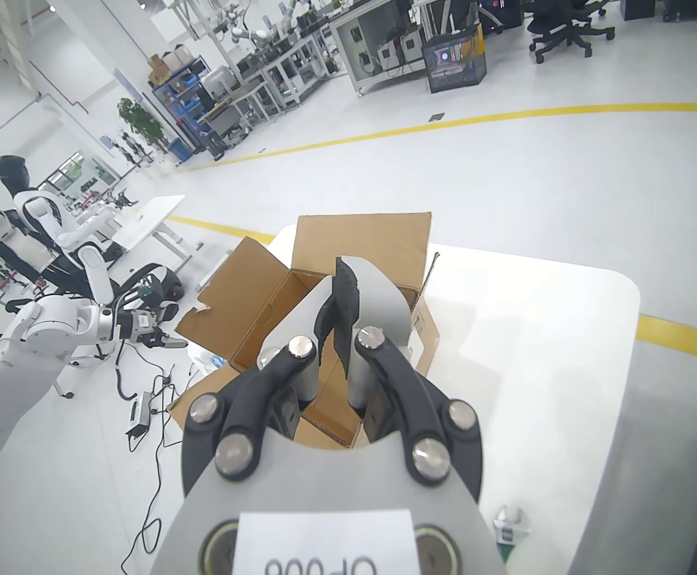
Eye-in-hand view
Q1. What's the distance to point <433, 152> from the camera position? A rough figure will do.
A1. Roughly 2.1 m

Q2. What's the range from the camera to point <489, 160>? A rough figure will do.
A2. Roughly 1.8 m

Q3. Where along the depth axis is point <346, 183>, counting from the camera? A rough figure will do.
A3. Roughly 2.4 m

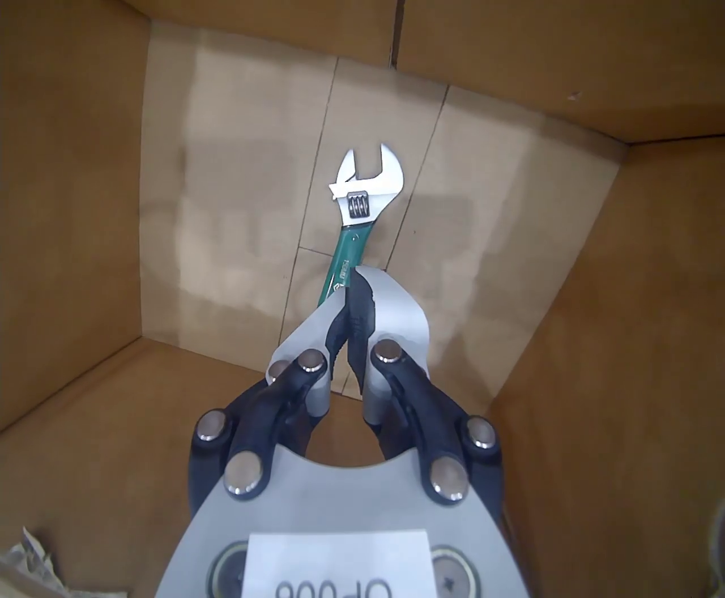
Q4. What's the distance to point <372, 18> from the camera position? A rough figure will do.
A4. Roughly 0.1 m

Q5. Where along the depth axis is point <606, 521>, counting from the camera? A rough figure will do.
A5. Roughly 0.1 m

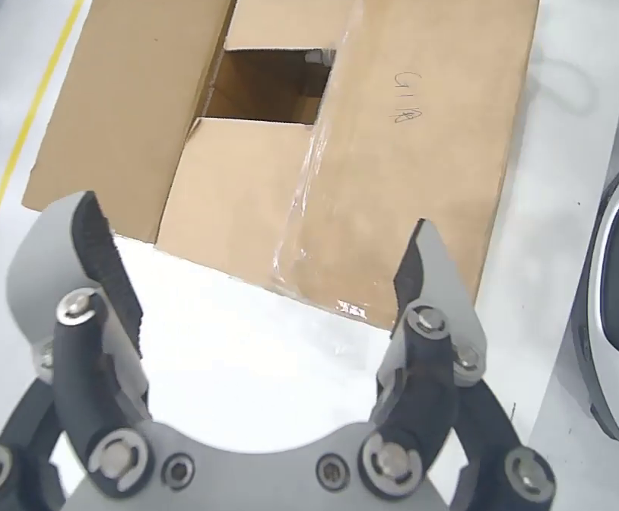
Q6. What's the distance to point <231, 240> from the camera position? A rough figure will do.
A6. Roughly 0.3 m

Q7. Where along the depth axis is point <147, 20>, counting from the camera? A rough figure will do.
A7. Roughly 0.3 m

